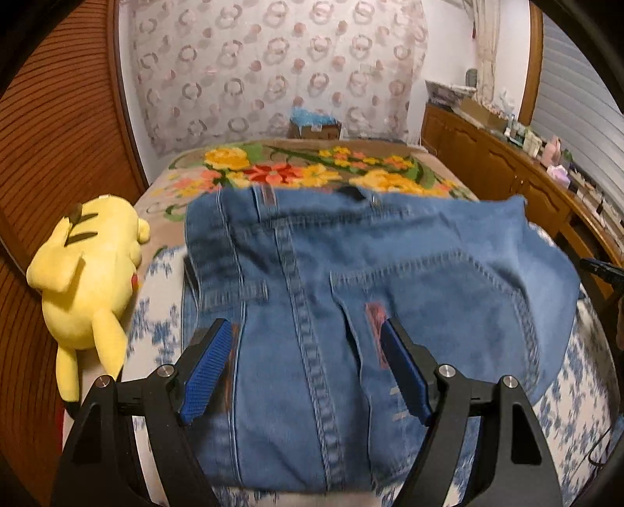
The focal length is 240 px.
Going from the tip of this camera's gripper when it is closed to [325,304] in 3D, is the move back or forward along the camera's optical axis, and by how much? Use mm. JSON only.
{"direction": "forward", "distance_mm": 32}

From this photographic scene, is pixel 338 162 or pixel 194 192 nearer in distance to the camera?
pixel 194 192

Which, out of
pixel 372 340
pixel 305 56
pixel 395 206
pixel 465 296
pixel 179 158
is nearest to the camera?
pixel 372 340

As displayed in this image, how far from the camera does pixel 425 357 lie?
3.06 inches

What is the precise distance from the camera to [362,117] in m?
1.57

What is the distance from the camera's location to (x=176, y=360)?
0.15 m

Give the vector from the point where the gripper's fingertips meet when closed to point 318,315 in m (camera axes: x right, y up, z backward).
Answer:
(0.009, -0.001, -0.026)

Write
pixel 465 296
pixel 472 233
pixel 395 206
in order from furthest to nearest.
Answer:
pixel 472 233, pixel 395 206, pixel 465 296

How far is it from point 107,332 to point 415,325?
0.39 m

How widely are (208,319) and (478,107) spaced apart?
6.121ft

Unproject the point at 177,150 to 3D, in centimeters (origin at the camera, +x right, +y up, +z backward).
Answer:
(-98.4, 85.9, -152.4)

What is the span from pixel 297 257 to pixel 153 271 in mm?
151

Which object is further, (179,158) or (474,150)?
(474,150)

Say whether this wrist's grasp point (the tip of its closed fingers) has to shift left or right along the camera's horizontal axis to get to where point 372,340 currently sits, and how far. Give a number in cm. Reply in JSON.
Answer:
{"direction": "right", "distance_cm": 4.5}

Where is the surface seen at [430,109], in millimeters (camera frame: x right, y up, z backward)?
(1048, 1273, -1511)

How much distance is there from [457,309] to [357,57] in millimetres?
1819

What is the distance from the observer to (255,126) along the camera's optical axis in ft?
4.97

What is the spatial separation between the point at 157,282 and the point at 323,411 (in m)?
0.18

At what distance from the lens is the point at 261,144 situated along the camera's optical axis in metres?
1.02

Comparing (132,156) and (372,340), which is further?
(132,156)

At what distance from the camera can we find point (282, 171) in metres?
0.85

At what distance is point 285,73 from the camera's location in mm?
1258

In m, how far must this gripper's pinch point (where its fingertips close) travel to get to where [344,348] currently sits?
0.04

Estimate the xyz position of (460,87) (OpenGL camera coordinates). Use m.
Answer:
(1.185, 1.335, -1.183)

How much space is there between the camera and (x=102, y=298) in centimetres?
28.4

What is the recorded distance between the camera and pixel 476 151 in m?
1.17

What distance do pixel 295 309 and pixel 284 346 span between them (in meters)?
0.03
